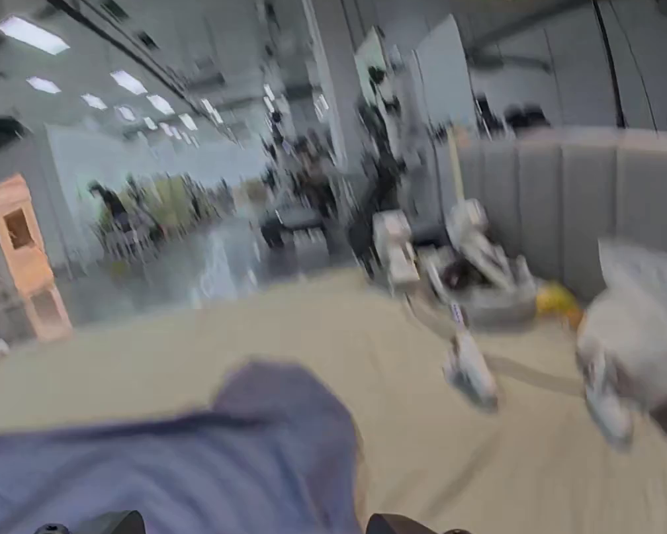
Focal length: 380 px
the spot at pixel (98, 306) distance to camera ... 351.3cm
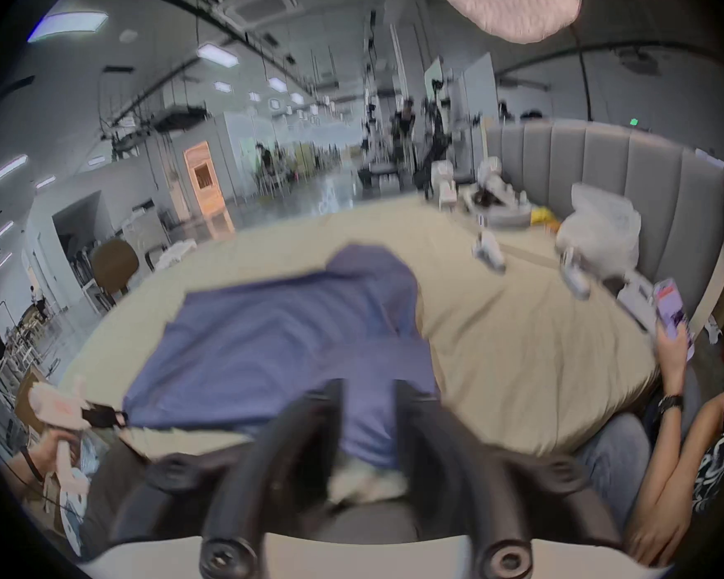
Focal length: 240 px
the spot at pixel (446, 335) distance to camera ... 36.0cm
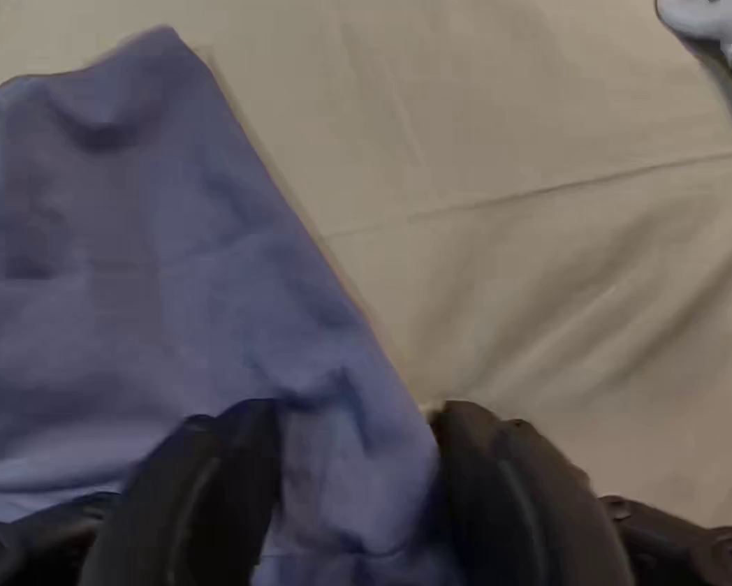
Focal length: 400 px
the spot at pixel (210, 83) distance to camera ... 18.6cm
